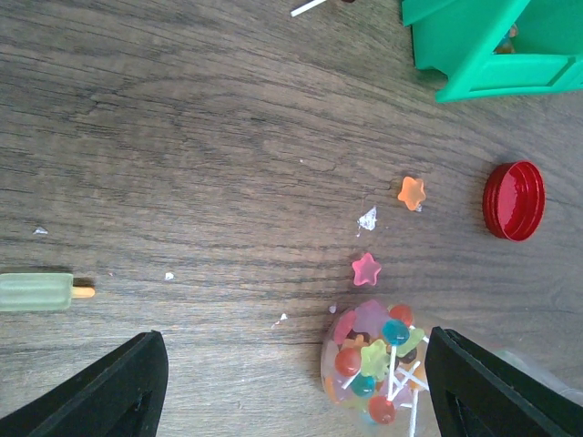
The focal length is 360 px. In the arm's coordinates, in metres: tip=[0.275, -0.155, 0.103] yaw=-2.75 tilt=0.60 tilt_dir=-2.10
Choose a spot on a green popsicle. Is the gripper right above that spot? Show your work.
Green popsicle: at (25, 291)
Spot straight below the gripper: (206, 277)
Offset right in the image ≈ -0.074 m
Offset up in the image ≈ 0.005 m, after correcting for the viewing angle (in raw pixels, the point is below the landing spot)
Image right, in the arm's axes = (cos(yaw), sin(yaw)) = (cos(-2.75), sin(-2.75)) = (-0.924, -0.382)
Image up, in the arm's axes = (-sin(yaw), cos(yaw)) = (0.382, -0.924)
Move = offset right · image right + offset up · image up = -0.074 · (-0.924, -0.382) + 0.005 · (0.382, -0.924) = (0.070, 0.024) m
Goal = tip + move = (0.275, -0.155) + (0.070, 0.024) = (0.345, -0.131) m
Length of the move = √(0.070² + 0.024²) = 0.074 m
Lined up (within 0.02 m)? 0.074 ≥ 0.02, so no
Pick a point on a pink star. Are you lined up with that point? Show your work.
Pink star: at (367, 268)
Spot straight below the gripper: (206, 277)
Offset right in the image ≈ 0.100 m
Offset up in the image ≈ -0.006 m, after correcting for the viewing angle (in raw pixels, the point is above the landing spot)
Image right, in the arm's axes = (cos(yaw), sin(yaw)) = (cos(-2.75), sin(-2.75)) = (-0.924, -0.382)
Image up, in the arm's axes = (-sin(yaw), cos(yaw)) = (0.382, -0.924)
Move = offset right · image right + offset up · image up = 0.100 · (-0.924, -0.382) + (-0.006) · (0.382, -0.924) = (-0.095, -0.033) m
Goal = tip + move = (0.275, -0.155) + (-0.095, -0.033) = (0.180, -0.188) m
Length of the move = √((-0.095)² + (-0.033)²) = 0.101 m
Lined up (within 0.02 m)? 0.101 ≥ 0.02, so no
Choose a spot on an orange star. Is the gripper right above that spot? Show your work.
Orange star: at (412, 195)
Spot straight below the gripper: (206, 277)
Offset right in the image ≈ 0.138 m
Offset up in the image ≈ 0.039 m
Image right, in the arm's axes = (cos(yaw), sin(yaw)) = (cos(-2.75), sin(-2.75)) = (-0.924, -0.382)
Image up, in the arm's axes = (-sin(yaw), cos(yaw)) = (0.382, -0.924)
Move = offset right · image right + offset up · image up = 0.138 · (-0.924, -0.382) + 0.039 · (0.382, -0.924) = (-0.113, -0.089) m
Goal = tip + move = (0.275, -0.155) + (-0.113, -0.089) = (0.162, -0.244) m
Length of the move = √((-0.113)² + (-0.089)²) = 0.144 m
Lined up (within 0.02 m)? 0.144 ≥ 0.02, so no
